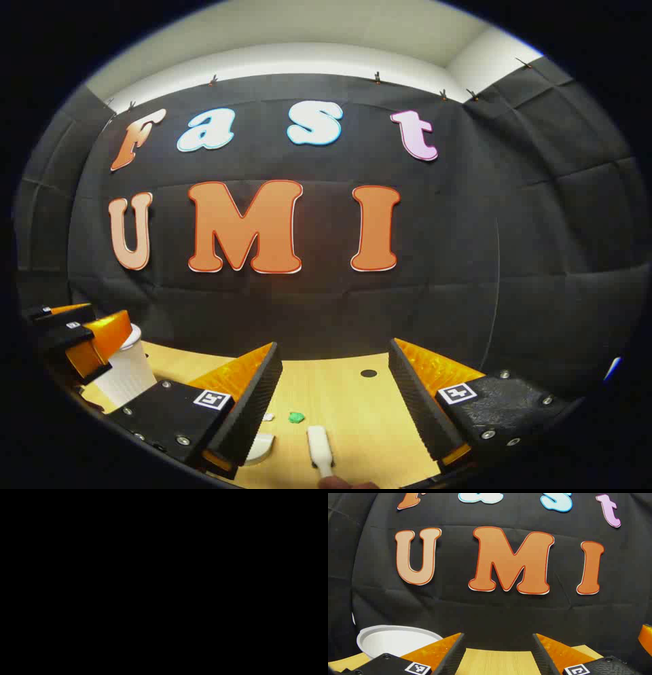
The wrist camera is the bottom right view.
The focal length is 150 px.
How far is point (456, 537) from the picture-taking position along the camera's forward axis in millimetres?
519

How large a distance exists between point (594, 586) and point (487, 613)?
49.0cm

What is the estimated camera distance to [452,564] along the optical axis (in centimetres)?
53.1

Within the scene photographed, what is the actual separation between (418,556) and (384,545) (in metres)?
0.24

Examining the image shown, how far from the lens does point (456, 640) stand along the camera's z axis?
0.419ft

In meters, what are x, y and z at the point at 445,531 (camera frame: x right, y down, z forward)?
(-0.185, -0.238, 0.518)

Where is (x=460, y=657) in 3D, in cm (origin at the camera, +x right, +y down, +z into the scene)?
(-2.9, 8.1, 11.8)

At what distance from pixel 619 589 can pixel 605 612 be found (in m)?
0.16

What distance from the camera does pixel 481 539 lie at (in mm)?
511

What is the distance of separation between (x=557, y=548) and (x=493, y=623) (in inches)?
16.88

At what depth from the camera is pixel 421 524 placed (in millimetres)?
521

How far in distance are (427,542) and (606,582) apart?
0.84 m

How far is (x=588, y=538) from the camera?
0.50m

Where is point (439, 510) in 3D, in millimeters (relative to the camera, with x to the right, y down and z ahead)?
(-226, -356, 511)

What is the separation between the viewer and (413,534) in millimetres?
524

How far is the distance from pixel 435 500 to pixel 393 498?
32.1cm

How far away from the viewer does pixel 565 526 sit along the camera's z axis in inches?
19.51

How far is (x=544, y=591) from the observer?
0.53 m
